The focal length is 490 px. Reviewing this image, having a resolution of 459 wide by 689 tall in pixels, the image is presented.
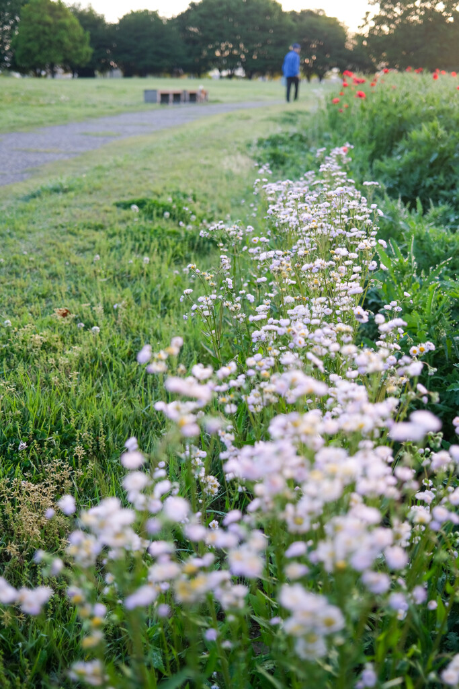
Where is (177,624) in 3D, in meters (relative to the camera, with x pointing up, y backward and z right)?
(-1.02, -1.78, -0.19)

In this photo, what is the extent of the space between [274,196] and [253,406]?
3768mm

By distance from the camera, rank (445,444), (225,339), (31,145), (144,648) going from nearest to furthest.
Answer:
(144,648), (445,444), (225,339), (31,145)

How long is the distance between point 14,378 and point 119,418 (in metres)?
0.72

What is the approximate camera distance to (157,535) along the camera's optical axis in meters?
2.17

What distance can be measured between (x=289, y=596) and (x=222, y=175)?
789 centimetres

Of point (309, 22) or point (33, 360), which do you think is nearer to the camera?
point (33, 360)

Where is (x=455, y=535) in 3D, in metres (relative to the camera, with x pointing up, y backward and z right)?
(-0.70, -1.78, 0.83)

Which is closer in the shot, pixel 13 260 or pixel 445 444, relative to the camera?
pixel 445 444

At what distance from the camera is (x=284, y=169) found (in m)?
8.20

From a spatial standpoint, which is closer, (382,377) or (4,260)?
(382,377)

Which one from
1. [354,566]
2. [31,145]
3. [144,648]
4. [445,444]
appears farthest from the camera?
[31,145]

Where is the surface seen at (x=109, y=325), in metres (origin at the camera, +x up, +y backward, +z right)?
(0.14, -3.67, -0.91)

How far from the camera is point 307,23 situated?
60.9 metres

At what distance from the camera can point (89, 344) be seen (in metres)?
3.40

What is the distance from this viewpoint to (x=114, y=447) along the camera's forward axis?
2633mm

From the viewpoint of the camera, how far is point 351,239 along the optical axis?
12.2ft

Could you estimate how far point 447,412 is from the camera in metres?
2.94

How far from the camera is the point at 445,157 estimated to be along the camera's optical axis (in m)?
6.43

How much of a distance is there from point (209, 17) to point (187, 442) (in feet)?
239

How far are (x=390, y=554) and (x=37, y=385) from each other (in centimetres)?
243

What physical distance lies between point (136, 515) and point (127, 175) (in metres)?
6.70

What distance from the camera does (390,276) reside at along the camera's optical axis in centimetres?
367
